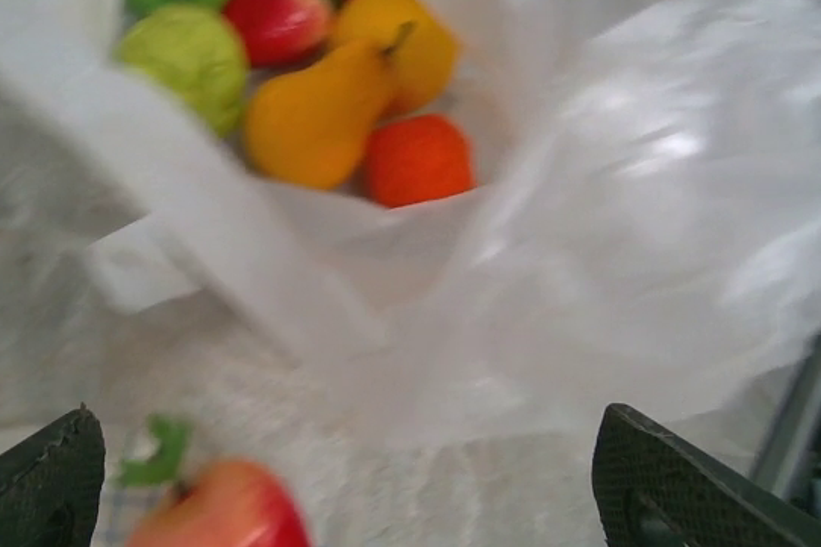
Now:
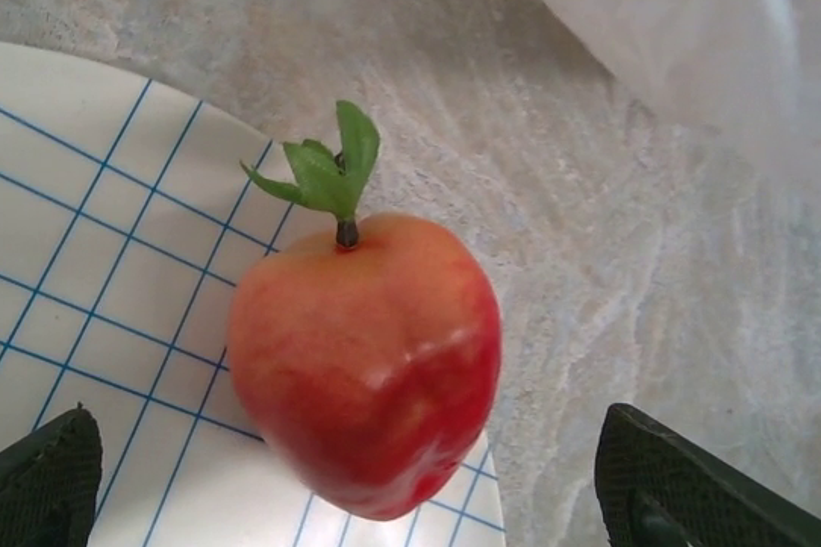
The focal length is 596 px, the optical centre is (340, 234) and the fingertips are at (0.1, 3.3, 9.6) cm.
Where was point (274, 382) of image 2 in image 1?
out of view
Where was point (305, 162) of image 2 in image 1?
[147, 452]
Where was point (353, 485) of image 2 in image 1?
out of view
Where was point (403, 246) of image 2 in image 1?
[213, 486]
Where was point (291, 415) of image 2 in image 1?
out of view
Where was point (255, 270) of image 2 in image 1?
[131, 533]
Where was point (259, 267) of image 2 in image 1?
[134, 530]
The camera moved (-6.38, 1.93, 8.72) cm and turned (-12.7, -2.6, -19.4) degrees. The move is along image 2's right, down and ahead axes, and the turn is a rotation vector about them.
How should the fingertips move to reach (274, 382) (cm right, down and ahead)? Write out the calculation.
Match in image 1: out of view, so can't triangulate
Estimated depth ≈ 11.3 cm
Right of the camera = (x − centre x) × depth / focal length = (274 − 340) × 11.3 / 596 = -1.3 cm
Down from the camera = (y − centre y) × depth / focal length = (382 − 234) × 11.3 / 596 = 2.8 cm
From the fingertips = (right, down, depth) − fingertips = (-1.3, 2.8, 11.3) − (0.1, 3.3, 9.6) = (-1.4, -0.5, 1.7) cm
Between the fingers? no
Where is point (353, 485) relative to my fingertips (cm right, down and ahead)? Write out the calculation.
Match in image 1: out of view, so can't triangulate
Estimated depth ≈ 11.8 cm
Right of the camera = (x − centre x) × depth / focal length = (353 − 340) × 11.8 / 596 = 0.3 cm
Down from the camera = (y − centre y) × depth / focal length = (485 − 234) × 11.8 / 596 = 5.0 cm
From the fingertips = (right, down, depth) − fingertips = (0.3, 5.0, 11.8) − (0.1, 3.3, 9.6) = (0.2, 1.7, 2.2) cm
Between the fingers? no
